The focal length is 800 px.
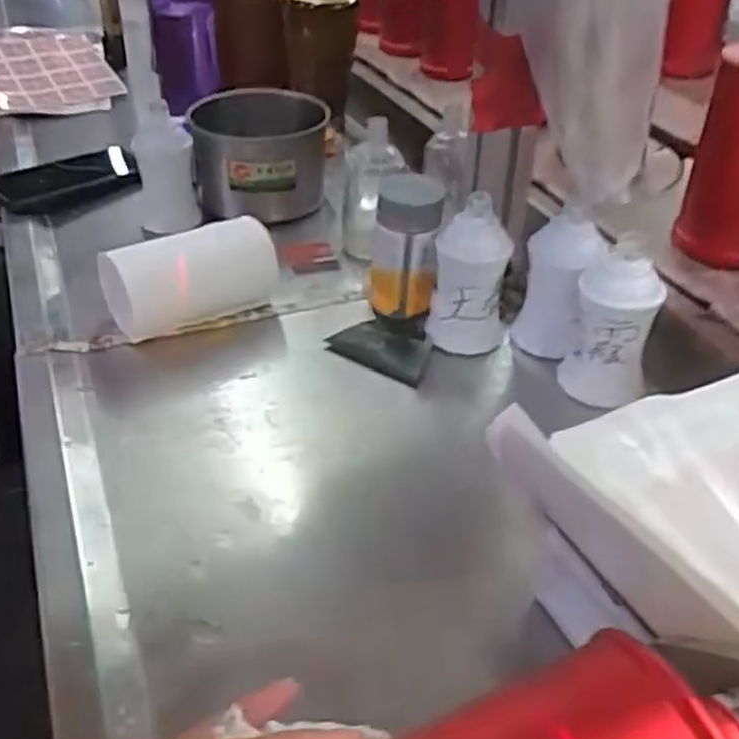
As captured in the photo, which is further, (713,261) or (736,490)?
(713,261)

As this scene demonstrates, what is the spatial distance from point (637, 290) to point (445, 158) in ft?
0.864

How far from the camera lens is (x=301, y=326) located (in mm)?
653

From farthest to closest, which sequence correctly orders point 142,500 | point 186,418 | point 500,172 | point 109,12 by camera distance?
point 109,12
point 500,172
point 186,418
point 142,500

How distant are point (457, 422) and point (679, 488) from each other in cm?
20.9

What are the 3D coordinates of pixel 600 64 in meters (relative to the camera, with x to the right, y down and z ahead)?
(0.140, -0.186, 0.497)

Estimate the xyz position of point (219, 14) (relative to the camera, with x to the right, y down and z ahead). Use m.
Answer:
(-0.201, -0.473, 1.051)

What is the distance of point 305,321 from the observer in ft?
2.147

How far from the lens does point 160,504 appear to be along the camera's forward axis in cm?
48.5

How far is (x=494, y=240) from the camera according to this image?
0.585 m

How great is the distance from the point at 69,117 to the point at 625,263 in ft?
2.549

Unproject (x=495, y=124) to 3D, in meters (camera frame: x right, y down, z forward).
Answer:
(0.095, -0.187, 0.616)

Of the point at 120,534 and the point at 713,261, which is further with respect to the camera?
the point at 713,261

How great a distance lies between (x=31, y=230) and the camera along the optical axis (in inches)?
30.27

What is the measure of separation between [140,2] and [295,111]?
1.043 metres

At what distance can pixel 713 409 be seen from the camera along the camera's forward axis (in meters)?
0.469

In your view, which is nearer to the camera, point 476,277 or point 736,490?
point 736,490

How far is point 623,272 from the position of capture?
0.538 meters

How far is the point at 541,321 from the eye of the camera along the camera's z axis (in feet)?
2.029

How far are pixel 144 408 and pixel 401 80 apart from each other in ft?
2.165

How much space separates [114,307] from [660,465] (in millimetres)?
416

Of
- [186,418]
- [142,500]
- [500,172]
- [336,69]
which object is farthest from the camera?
[336,69]

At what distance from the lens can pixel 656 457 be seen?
1.424ft
